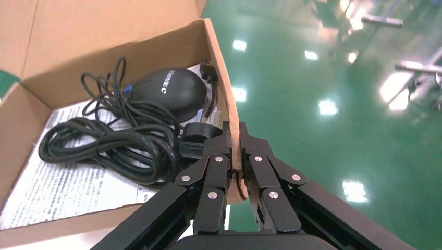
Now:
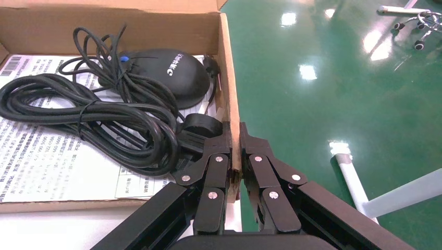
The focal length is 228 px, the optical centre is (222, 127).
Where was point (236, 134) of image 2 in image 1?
on the gripper
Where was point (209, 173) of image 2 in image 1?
on the gripper
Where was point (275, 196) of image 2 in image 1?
on the gripper
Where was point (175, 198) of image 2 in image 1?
on the gripper
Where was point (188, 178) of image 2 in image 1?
on the gripper
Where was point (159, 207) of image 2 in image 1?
on the gripper
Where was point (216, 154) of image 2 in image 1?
on the gripper
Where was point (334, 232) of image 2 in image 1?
on the gripper
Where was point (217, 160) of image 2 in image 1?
on the gripper
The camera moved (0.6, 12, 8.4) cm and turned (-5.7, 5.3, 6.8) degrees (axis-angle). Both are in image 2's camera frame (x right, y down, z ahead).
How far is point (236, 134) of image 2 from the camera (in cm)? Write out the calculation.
Same point in image 1: it moves with the camera, so can't triangulate
Depth by eye ≈ 14.6 cm
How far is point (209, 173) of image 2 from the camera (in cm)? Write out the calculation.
Same point in image 1: it moves with the camera, so can't triangulate
Depth by eye ≈ 10.2 cm
